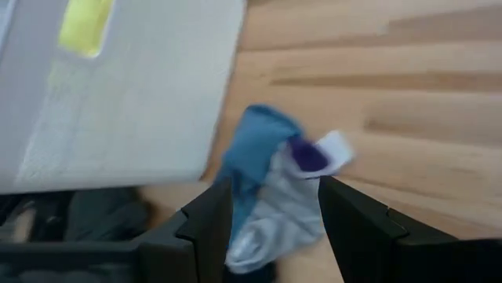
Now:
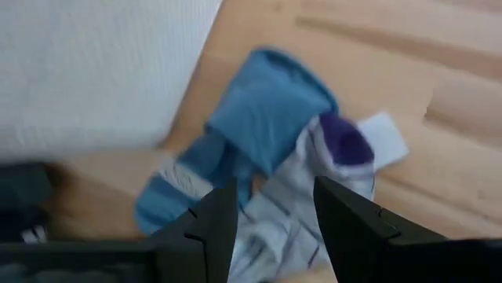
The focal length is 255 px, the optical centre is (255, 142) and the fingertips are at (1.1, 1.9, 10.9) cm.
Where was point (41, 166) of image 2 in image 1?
[140, 199]
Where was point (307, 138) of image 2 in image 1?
[280, 157]
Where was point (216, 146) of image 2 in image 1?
[229, 172]
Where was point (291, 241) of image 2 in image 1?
[282, 229]
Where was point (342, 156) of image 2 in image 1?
[305, 165]
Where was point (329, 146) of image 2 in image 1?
[296, 160]
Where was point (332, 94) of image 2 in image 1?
[299, 124]
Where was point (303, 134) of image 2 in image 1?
[278, 154]
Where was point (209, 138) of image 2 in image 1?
[224, 168]
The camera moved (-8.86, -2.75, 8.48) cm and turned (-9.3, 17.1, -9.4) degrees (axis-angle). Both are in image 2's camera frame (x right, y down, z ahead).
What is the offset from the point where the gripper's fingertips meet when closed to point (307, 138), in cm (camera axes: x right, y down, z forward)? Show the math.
Match in image 1: (280, 157)
Lens distortion: small
With the camera's turn undone = (280, 157) rotated by (9.3, -17.1, 9.4) degrees = (204, 113)
Parallax in x = 204 − 307 = -103 px
Pixels from centre = 204 − 255 = -51 px
Depth = (focal length × move right − pixels from centre × move ahead) ÷ parallax = (255 × (-8.86) − (-51) × 8.48) ÷ (-103) = (-2259.3 − (-432.48)) ÷ (-103) = -1826.82 ÷ (-103) = 17.7 cm
Right of the camera = (x − centre x) × depth ÷ focal length = (307 − 255) × 17.7 ÷ 255 = 3.6 cm
Down from the camera = (y − centre y) × depth ÷ focal length = (138 − 142) × 17.7 ÷ 255 = -0.3 cm
Offset = (right, down, depth) − fingertips = (3.6, -0.3, 17.7) − (1.1, 1.9, 10.9) = (2.5, -2.2, 6.8) cm
Between the fingers? no
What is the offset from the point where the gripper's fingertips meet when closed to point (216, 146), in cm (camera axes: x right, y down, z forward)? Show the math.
Match in image 1: (229, 172)
Lens distortion: small
With the camera's turn undone = (229, 172) rotated by (9.3, -17.1, 9.4) degrees = (146, 119)
Parallax in x = 146 − 216 = -70 px
Pixels from centre = 146 − 255 = -109 px
Depth = (focal length × move right − pixels from centre × move ahead) ÷ parallax = (255 × (-8.86) − (-109) × 8.48) ÷ (-70) = (-2259.3 − (-924.32)) ÷ (-70) = -1334.98 ÷ (-70) = 19.1 cm
Right of the camera = (x − centre x) × depth ÷ focal length = (216 − 255) × 19.1 ÷ 255 = -2.9 cm
Down from the camera = (y − centre y) × depth ÷ focal length = (146 − 142) × 19.1 ÷ 255 = 0.3 cm
Offset = (right, down, depth) − fingertips = (-2.9, 0.3, 19.1) − (1.1, 1.9, 10.9) = (-4.0, -1.6, 8.2) cm
Between the fingers? no
